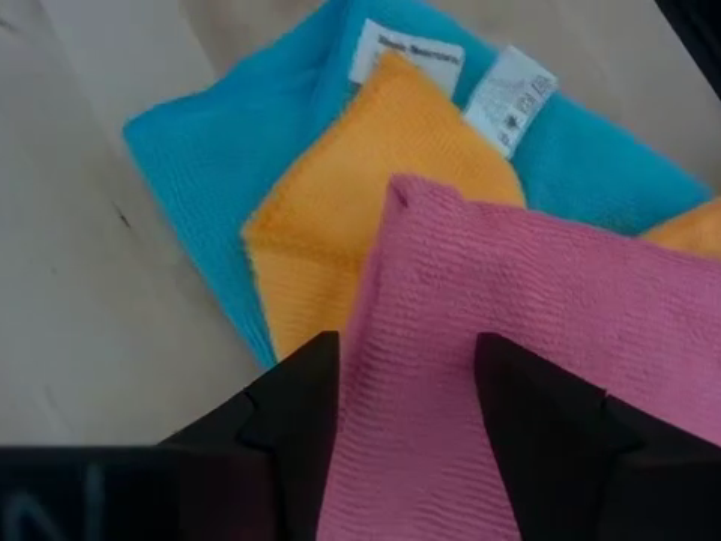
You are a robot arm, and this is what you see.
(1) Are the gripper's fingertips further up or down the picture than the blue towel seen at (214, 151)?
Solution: Down.
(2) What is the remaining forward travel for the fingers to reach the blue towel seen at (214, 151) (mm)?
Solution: About 52 mm.
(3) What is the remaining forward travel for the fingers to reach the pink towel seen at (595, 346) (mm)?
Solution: About 6 mm.
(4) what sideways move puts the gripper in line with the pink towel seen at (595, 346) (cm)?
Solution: Right: 4.2 cm.
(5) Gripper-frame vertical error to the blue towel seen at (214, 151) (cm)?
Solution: Up: 4.1 cm.
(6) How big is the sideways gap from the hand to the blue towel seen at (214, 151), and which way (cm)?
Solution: Left: 5.8 cm.
